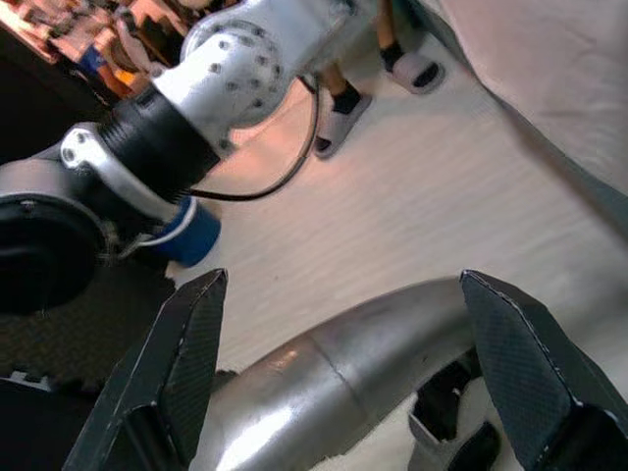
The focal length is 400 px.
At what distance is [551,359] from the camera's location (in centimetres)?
7.1

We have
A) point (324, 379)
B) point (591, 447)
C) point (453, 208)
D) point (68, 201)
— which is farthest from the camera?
point (453, 208)

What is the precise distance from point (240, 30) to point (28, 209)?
0.13m

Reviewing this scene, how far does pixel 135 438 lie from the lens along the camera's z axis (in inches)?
2.56

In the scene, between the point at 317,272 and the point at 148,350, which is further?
the point at 317,272

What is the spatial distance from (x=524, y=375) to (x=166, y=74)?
0.20m

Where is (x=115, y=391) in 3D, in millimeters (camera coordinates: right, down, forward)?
(-34, 28, 69)

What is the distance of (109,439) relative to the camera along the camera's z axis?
61 mm

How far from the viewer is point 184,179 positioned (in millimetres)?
212

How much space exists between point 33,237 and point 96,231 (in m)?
0.03

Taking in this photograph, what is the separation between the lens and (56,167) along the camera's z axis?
19.6 centimetres

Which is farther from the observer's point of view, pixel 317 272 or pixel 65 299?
pixel 317 272

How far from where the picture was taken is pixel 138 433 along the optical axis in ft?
0.21

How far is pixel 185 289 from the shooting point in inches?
3.78

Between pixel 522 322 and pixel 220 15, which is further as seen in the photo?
pixel 220 15

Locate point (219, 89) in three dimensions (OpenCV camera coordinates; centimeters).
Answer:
(-4.7, -7.0, 19.8)

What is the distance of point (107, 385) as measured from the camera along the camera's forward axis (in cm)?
7.1

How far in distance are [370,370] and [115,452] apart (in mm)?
263

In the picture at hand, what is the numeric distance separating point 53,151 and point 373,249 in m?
0.75

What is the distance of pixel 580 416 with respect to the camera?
65mm

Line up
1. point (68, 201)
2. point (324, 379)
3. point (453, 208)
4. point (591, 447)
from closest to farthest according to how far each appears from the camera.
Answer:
point (591, 447) < point (68, 201) < point (324, 379) < point (453, 208)

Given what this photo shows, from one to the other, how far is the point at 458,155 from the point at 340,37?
757 millimetres

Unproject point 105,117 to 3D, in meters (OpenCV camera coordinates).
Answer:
(-0.111, -0.060, 0.211)
